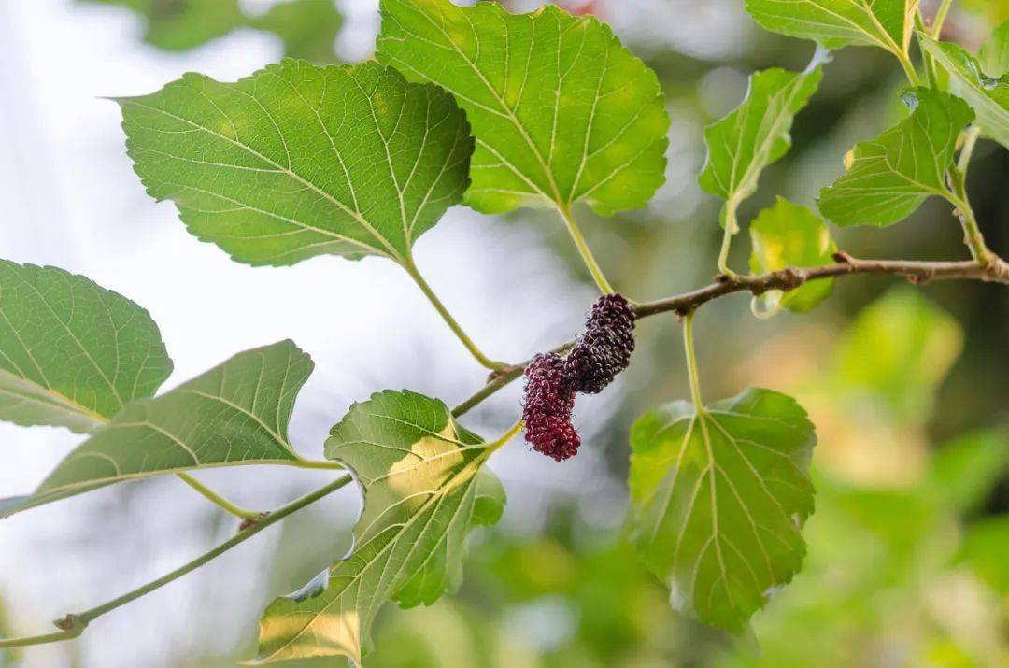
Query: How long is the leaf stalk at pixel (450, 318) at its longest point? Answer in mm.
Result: 32
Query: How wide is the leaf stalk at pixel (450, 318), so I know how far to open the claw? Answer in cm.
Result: 0.2
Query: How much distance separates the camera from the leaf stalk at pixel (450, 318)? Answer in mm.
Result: 314
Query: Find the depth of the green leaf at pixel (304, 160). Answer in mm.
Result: 287
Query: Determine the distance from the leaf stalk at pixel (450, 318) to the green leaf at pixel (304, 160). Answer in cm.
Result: 5.1
